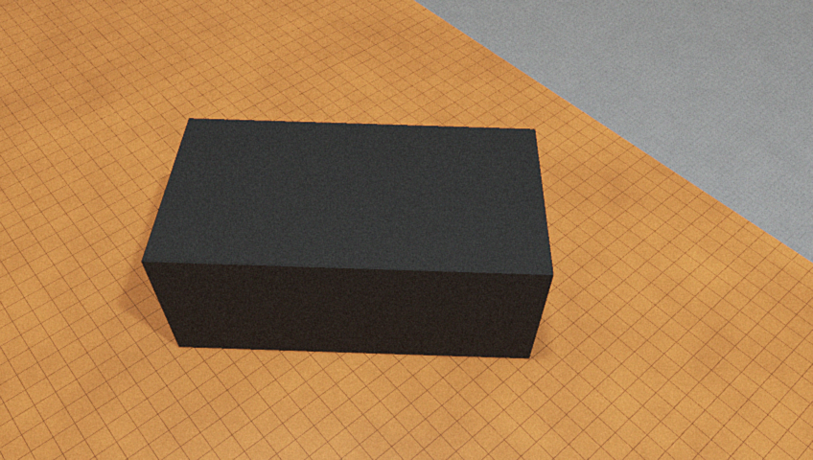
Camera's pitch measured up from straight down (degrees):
40
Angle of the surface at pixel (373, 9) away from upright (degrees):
90
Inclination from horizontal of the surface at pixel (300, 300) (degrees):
90
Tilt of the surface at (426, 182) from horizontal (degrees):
0
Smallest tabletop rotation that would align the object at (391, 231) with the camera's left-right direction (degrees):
2
